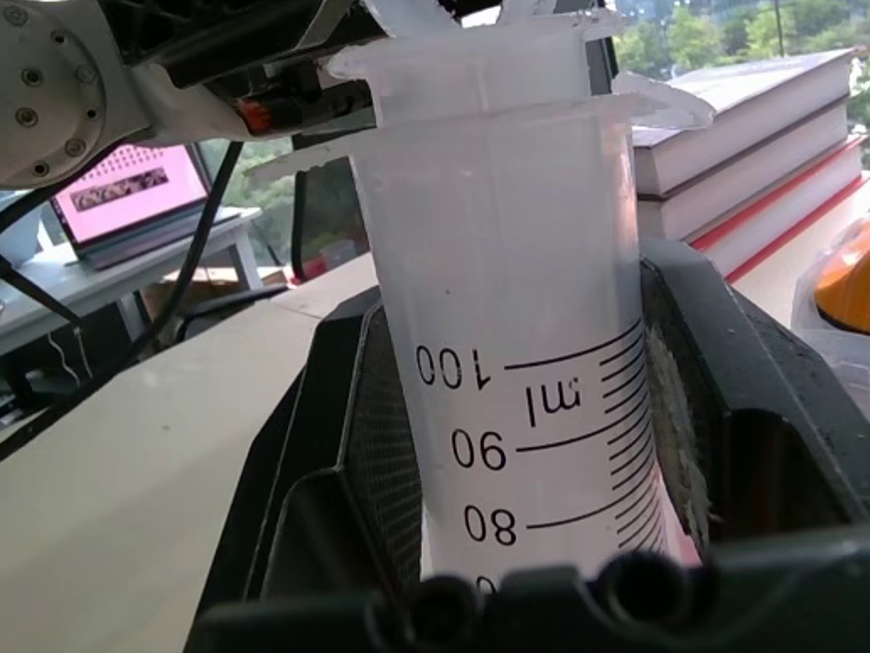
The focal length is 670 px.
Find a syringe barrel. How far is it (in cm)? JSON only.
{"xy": [499, 203], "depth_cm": 7.3}
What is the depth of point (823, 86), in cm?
48.7
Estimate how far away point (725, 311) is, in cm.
7.5
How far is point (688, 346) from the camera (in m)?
0.07
